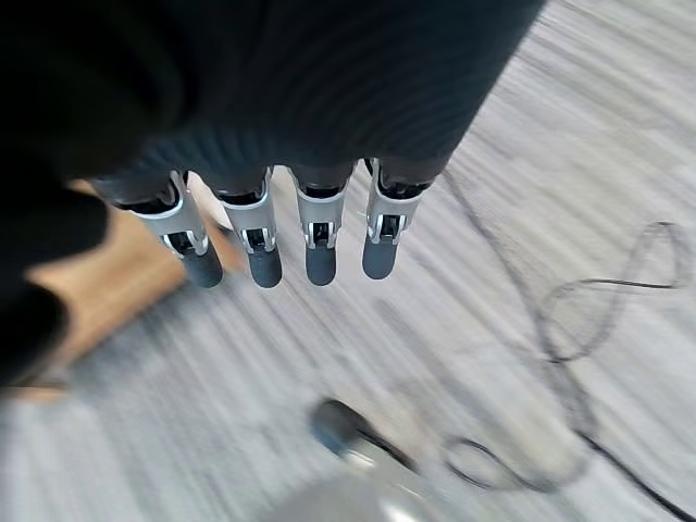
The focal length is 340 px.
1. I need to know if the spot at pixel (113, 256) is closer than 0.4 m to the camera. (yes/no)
no
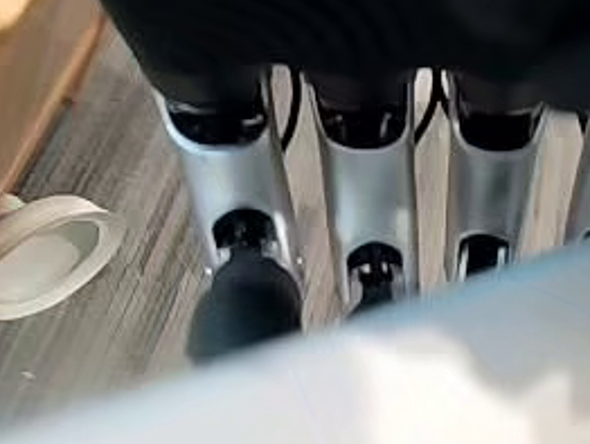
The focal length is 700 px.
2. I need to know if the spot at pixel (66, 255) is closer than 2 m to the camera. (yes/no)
yes
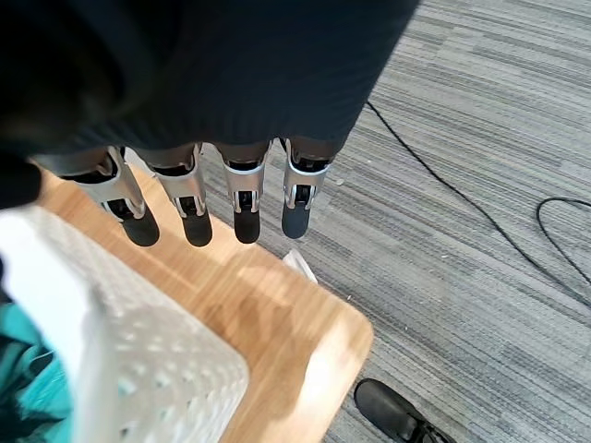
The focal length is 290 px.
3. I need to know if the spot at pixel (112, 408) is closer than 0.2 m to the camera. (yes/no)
yes
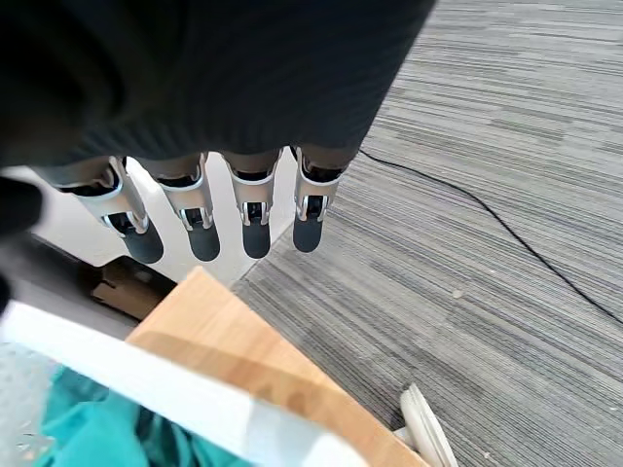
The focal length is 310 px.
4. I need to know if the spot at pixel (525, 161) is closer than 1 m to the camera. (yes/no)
yes
